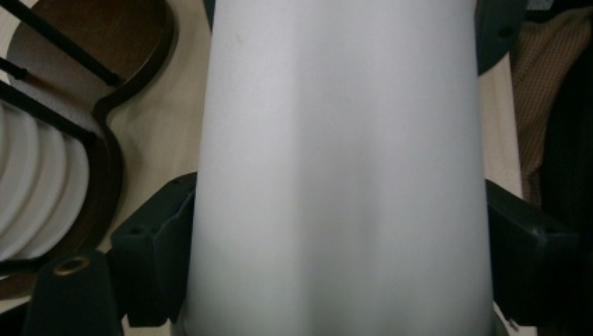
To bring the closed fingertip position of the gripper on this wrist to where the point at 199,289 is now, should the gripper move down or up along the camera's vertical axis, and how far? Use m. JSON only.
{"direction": "down", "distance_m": 0.019}

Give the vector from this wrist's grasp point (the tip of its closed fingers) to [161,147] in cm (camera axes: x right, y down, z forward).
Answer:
(-8.5, -1.9, 5.5)

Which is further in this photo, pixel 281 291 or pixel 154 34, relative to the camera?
pixel 154 34

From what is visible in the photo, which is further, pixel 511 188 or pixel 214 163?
pixel 511 188

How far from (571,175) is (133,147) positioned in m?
0.259

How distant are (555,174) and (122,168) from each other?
0.261m

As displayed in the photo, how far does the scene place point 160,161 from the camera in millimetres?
166

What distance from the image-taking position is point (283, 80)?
0.056m

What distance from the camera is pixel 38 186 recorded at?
0.128 m

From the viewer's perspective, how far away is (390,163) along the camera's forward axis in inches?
2.10

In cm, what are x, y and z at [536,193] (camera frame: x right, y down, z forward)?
(15.9, 1.7, 20.0)

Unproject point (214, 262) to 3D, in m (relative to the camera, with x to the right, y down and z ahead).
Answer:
(-0.017, 0.019, 0.061)

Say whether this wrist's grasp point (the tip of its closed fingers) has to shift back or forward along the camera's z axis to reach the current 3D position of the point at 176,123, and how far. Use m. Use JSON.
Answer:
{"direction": "forward", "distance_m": 0.058}

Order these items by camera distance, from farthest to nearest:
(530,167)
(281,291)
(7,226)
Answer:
(530,167)
(7,226)
(281,291)

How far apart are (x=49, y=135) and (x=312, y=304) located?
15.0cm

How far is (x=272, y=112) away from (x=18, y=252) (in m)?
0.146

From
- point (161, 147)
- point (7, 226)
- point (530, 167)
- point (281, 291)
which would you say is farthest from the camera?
point (530, 167)

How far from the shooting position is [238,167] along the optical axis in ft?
0.192

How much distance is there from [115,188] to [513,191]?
0.193 m

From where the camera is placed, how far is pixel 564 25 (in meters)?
0.225

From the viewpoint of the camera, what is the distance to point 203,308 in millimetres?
64

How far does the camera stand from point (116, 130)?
6.93 inches

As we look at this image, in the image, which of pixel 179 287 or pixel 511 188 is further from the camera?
pixel 511 188

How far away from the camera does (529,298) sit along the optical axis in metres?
0.058

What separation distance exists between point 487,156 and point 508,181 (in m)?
0.014

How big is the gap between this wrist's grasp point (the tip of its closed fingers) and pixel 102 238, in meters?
0.121

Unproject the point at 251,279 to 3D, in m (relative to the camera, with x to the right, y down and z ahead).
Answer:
(-0.008, 0.021, 0.056)
